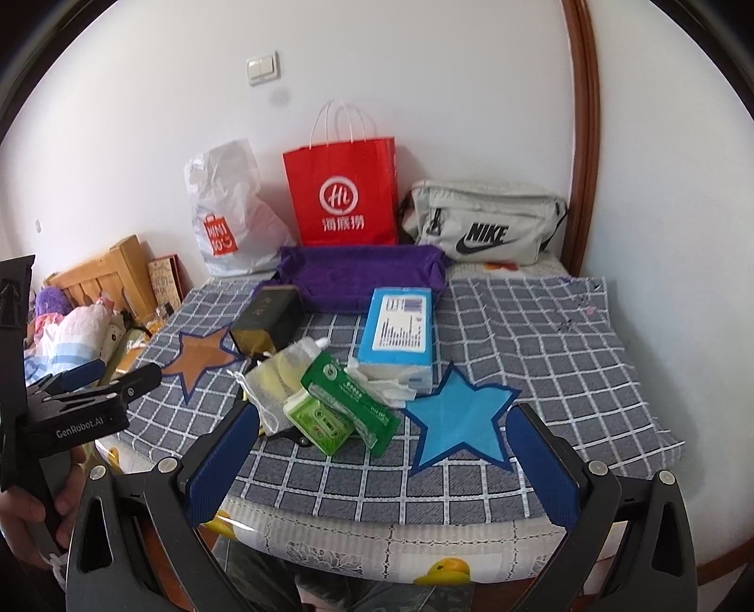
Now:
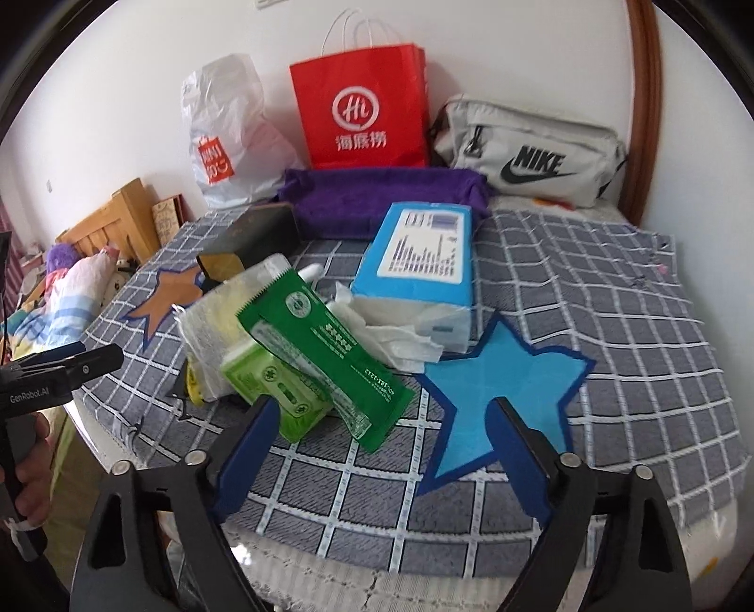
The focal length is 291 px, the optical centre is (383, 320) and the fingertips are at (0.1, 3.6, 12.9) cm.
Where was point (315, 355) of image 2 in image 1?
[343, 400]
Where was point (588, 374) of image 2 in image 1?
[515, 399]
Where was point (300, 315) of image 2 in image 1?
[332, 378]
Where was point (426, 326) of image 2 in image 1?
[404, 378]
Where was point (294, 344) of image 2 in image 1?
[332, 395]
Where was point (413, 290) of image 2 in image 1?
[396, 358]
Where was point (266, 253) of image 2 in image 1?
[289, 331]
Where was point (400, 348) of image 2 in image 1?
[389, 393]
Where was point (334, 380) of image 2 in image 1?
[355, 414]
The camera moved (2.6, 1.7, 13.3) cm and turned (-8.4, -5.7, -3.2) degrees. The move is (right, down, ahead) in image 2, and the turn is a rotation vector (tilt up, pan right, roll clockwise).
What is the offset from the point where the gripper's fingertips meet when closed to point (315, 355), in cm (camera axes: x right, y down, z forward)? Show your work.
Match in image 1: (343, 400)
Lens distortion: small
Corrected for the turn = (343, 400) rotated by (8.4, 5.7, 3.2) degrees = (370, 354)
Disparity in x = 370 - 315 = 55 px
Pixels from centre = 370 - 383 = -13 px
Depth = (focal length * move right - pixels from centre * move ahead) / disparity = (291 * 2.6 - (-13) * 13.3) / 55 = (756.6 - (-172.9)) / 55 = 929.5 / 55 = 16.9 cm
Right of the camera = (x - centre x) * depth / focal length = (315 - 383) * 16.9 / 291 = -3.9 cm
Down from the camera = (y - centre y) * depth / focal length = (355 - 320) * 16.9 / 291 = 2.0 cm
From the fingertips = (right, down, depth) - fingertips = (-3.9, 2.0, 16.9) - (0.1, 3.6, 12.9) = (-4.0, -1.6, 4.0) cm
Would closing now pinch that exact spot? no
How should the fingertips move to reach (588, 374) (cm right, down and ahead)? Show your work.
Match in image 1: (515, 399)
Lens distortion: too large to triangulate
Estimated depth: about 18.8 cm
Right of the camera: about 16.5 cm
Down from the camera: about 4.3 cm
From the fingertips = (right, down, depth) - fingertips = (16.5, 4.3, 18.8) - (0.1, 3.6, 12.9) = (16.4, 0.7, 5.9) cm
Would closing now pinch that exact spot? no
